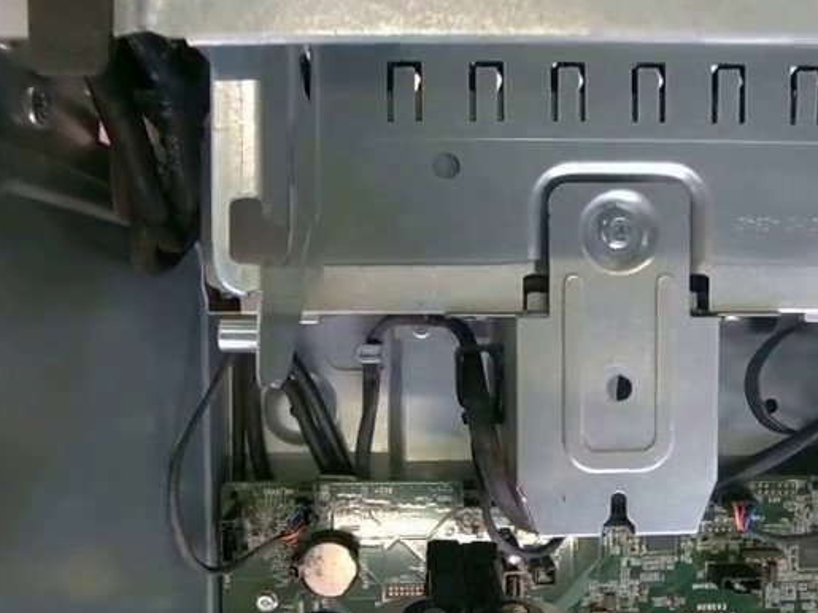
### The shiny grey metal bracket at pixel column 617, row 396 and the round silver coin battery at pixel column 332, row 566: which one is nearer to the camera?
shiny grey metal bracket

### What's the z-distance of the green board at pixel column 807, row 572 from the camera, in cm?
23.4

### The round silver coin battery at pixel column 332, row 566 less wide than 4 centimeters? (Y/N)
Y

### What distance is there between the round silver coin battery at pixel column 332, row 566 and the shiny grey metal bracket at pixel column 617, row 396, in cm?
12.9

